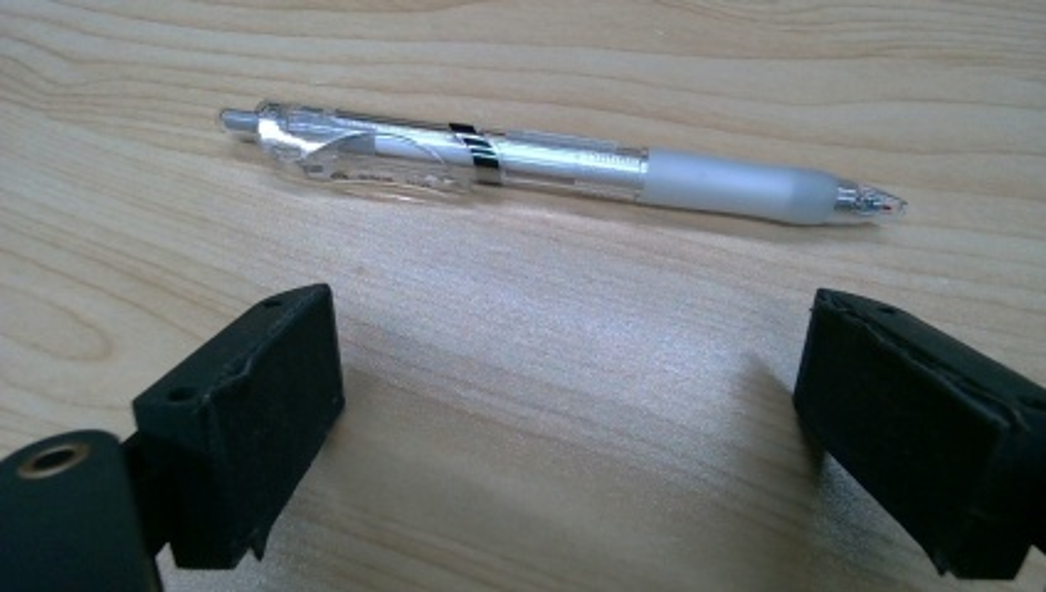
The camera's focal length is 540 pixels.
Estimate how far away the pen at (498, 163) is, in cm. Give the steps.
True size ≈ 14.3 cm
Edge pixels: (235, 134), (902, 209)
Size in pixels = √((902 − 235)² + (209 − 134)²) = 671 px
Depth = focal length × true size ÷ size in pixels = 540 × 14.3 ÷ 671 = 11.5 cm
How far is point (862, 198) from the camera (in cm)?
10.8
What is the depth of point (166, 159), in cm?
12.3
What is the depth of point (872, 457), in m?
0.072
